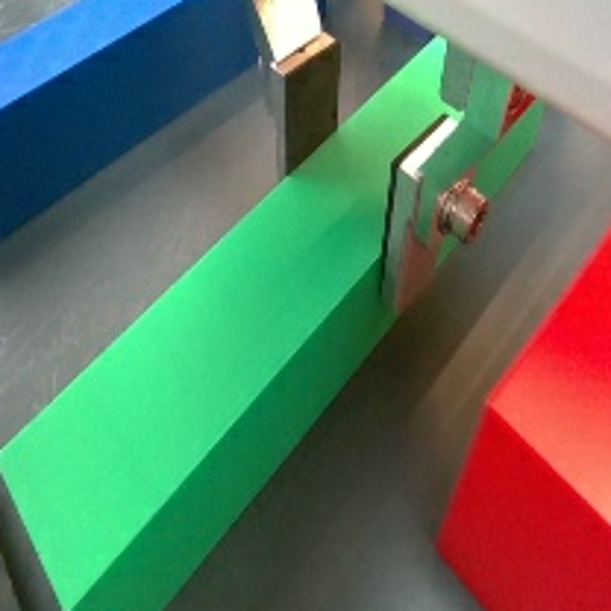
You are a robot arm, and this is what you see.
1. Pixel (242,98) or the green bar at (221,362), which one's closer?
the green bar at (221,362)
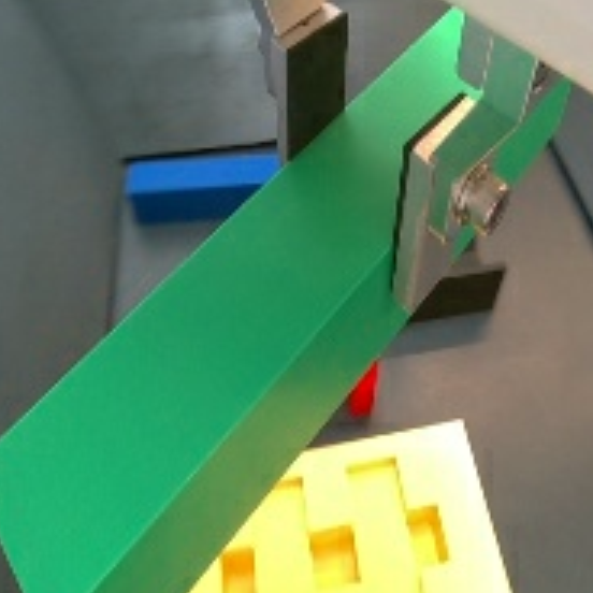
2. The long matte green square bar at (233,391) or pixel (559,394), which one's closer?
the long matte green square bar at (233,391)
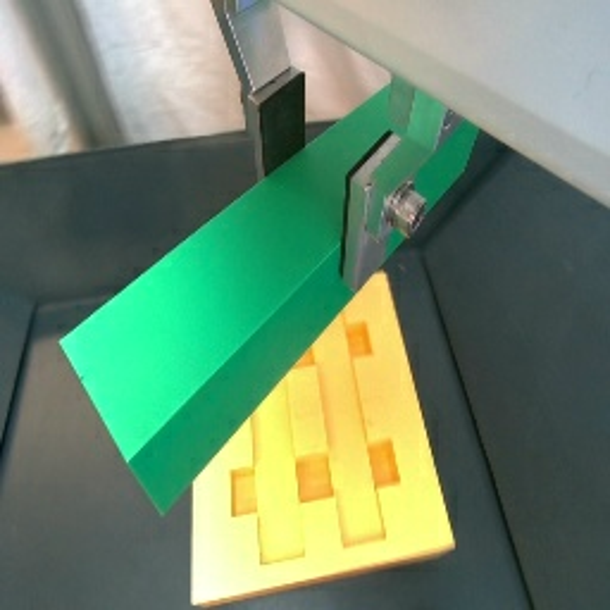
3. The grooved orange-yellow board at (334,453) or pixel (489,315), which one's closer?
the grooved orange-yellow board at (334,453)
